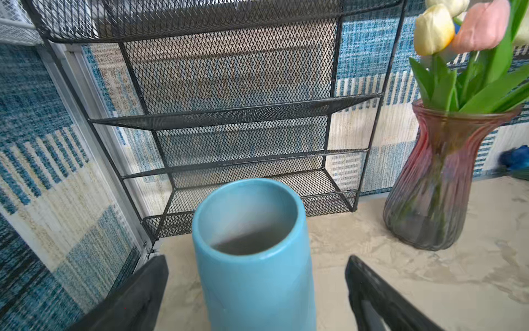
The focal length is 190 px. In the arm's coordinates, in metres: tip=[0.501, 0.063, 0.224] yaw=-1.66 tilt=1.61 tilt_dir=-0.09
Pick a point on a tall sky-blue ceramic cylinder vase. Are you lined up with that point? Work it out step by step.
Tall sky-blue ceramic cylinder vase: at (255, 289)
Going straight down, the gripper lands at: (252, 267)
Gap right in the image: about 0.001 m
Gap up in the image: about -0.006 m
Image right, in the arm's axes = (cos(yaw), sin(yaw)) = (cos(-1.66), sin(-1.66)) = (-0.089, -0.996)
Image up, in the arm's axes = (-sin(yaw), cos(yaw)) = (0.996, -0.089)
Move = gap right * image right + gap up * image up = 0.001 * (-0.089, -0.996) + (-0.006) * (0.996, -0.089) = (-0.006, 0.000) m
Target = tip + move = (0.501, 0.063) + (-0.006, 0.000) = (0.495, 0.063) m
Length of the move = sqrt((-0.006)^2 + 0.000^2) = 0.006 m
Lined up (within 0.02 m)? 0.006 < 0.02, so yes
